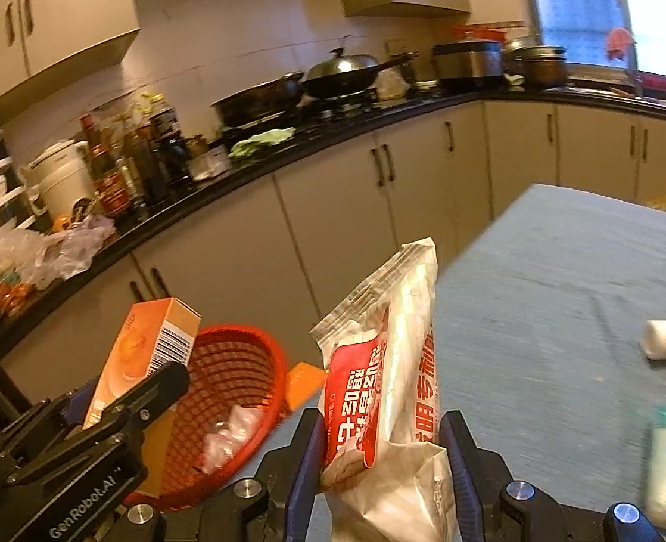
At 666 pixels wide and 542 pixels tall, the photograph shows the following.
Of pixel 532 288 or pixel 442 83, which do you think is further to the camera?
pixel 442 83

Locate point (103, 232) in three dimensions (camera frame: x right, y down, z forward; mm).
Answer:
(-479, -96, 650)

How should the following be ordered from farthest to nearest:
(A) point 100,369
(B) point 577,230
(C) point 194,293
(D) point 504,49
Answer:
(D) point 504,49
(C) point 194,293
(A) point 100,369
(B) point 577,230

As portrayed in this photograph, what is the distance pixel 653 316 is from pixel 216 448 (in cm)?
42.0

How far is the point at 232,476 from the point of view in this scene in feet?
0.678

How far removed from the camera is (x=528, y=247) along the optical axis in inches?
14.14

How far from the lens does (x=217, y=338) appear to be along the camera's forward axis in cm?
36.9

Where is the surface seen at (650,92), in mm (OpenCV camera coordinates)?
(1463, -965, 1103)

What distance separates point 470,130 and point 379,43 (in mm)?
741

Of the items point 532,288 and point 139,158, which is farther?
point 139,158

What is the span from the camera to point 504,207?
1669 mm

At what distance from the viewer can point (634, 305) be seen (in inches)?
9.61

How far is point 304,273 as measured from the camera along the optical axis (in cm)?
102.8

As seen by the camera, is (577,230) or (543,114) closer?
(577,230)

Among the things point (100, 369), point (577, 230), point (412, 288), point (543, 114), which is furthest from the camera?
point (543, 114)

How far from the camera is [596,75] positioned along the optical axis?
139.1cm

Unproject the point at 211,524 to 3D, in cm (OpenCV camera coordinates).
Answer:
(-2.7, 5.0, 5.8)

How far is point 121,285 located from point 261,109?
25.65 inches

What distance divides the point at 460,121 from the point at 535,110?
1.126 ft

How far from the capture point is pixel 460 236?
1582 millimetres

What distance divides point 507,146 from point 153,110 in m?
1.434

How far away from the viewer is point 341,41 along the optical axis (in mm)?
1531

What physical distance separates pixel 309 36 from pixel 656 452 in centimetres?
177.0
